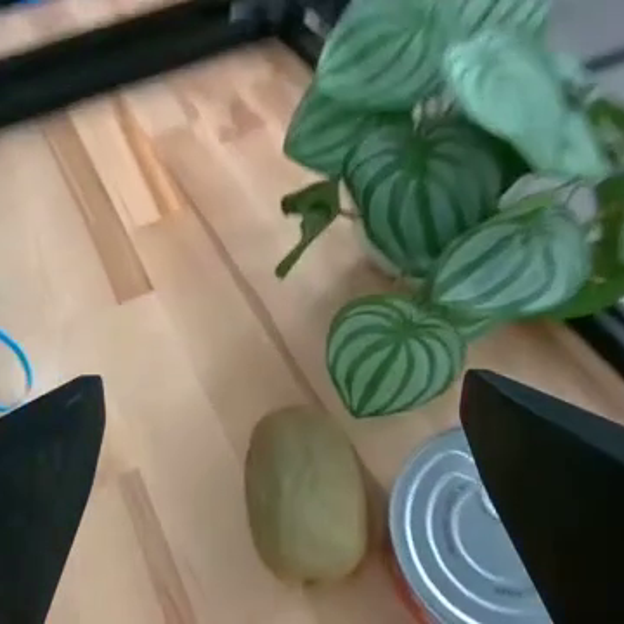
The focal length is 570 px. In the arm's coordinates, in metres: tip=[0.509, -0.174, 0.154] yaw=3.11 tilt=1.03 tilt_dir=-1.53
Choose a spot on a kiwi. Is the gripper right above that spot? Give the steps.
Kiwi: pixel (305, 491)
Spot straight below the gripper: (315, 567)
Error right in the picture ≈ -0.001 m
Error up in the picture ≈ 0.024 m
Picture right, in the arm's axes = (cos(yaw), sin(yaw)) = (cos(3.11), sin(3.11)) = (-1.000, 0.032)
Picture up, in the arm's axes = (-sin(yaw), cos(yaw)) = (-0.032, -1.000)
Move = error right × picture right + error up × picture up = -0.001 × (-1.000, 0.032) + 0.024 × (-0.032, -1.000) = (0.000, -0.024) m
Goal = tip + move = (0.509, -0.174) + (0.000, -0.024) = (0.509, -0.198) m
Length of the move = √(0.000² + (-0.024)²) = 0.024 m
Lined up (within 0.02 m)? 0.024 ≥ 0.02, so no
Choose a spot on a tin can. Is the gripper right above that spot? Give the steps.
Tin can: pixel (474, 538)
Spot straight below the gripper: (315, 567)
Error right in the picture ≈ 0.061 m
Error up in the picture ≈ 0.010 m
Picture right, in the arm's axes = (cos(yaw), sin(yaw)) = (cos(3.11), sin(3.11)) = (-1.000, 0.032)
Picture up, in the arm's axes = (-sin(yaw), cos(yaw)) = (-0.032, -1.000)
Move = error right × picture right + error up × picture up = 0.061 × (-1.000, 0.032) + 0.010 × (-0.032, -1.000) = (-0.061, -0.008) m
Goal = tip + move = (0.509, -0.174) + (-0.061, -0.008) = (0.448, -0.182) m
Length of the move = √((-0.061)² + (-0.008)²) = 0.062 m
Lined up (within 0.02 m)? 0.062 ≥ 0.02, so no
